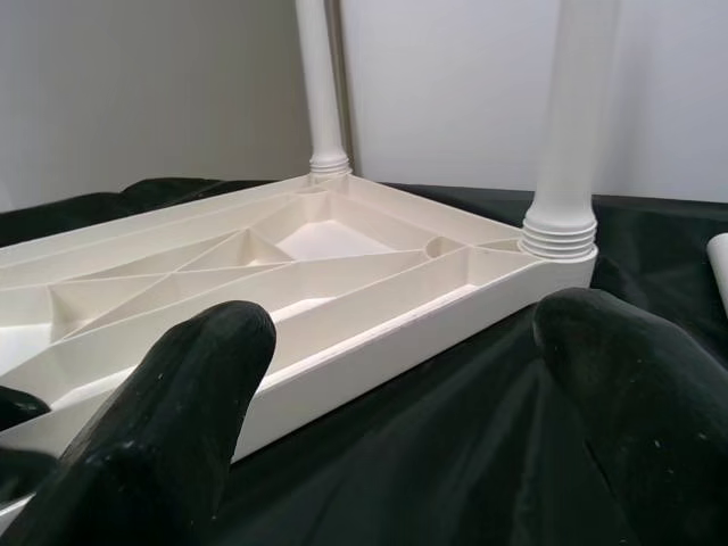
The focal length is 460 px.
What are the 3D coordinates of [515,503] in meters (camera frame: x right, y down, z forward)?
(0.063, 0.098, 0.189)

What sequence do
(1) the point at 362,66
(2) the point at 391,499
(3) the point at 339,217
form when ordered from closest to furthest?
1. (2) the point at 391,499
2. (3) the point at 339,217
3. (1) the point at 362,66

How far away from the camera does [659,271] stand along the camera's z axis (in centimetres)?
36.7

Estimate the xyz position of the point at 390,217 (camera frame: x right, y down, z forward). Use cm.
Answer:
(2.8, -5.0, 46.5)

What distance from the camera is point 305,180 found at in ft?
1.950

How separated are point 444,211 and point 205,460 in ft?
1.245

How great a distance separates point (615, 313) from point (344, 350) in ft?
0.618

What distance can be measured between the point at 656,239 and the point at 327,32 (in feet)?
1.535

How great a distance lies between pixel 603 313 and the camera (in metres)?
0.081

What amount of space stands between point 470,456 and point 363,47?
2.217 feet

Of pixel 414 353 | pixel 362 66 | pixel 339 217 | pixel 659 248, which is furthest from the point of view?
pixel 362 66

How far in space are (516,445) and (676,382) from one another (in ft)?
0.561

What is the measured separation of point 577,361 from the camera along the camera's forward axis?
0.280 ft

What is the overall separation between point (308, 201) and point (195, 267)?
18.0 cm

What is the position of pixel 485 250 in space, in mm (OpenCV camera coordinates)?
(97, -13, 364)

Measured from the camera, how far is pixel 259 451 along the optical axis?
230 mm

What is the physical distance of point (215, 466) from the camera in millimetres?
72

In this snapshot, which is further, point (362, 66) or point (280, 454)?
point (362, 66)

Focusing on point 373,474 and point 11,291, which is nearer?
point 373,474

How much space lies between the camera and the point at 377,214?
484 mm

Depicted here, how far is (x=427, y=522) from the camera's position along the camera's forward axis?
18.4 centimetres

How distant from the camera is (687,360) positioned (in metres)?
0.065
